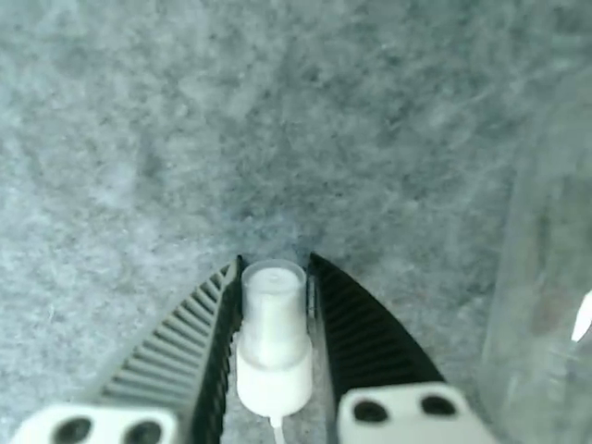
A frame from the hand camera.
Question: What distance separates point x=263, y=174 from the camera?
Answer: ~10.7 cm

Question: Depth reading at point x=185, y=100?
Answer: ~9.6 cm

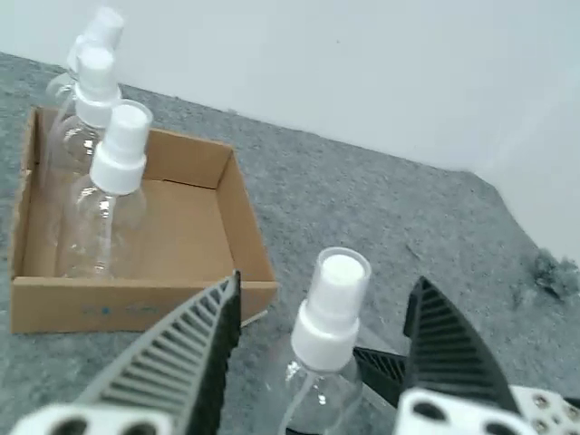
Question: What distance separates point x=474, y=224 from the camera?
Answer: ~56.8 cm

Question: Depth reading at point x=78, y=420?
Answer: ~7.2 cm

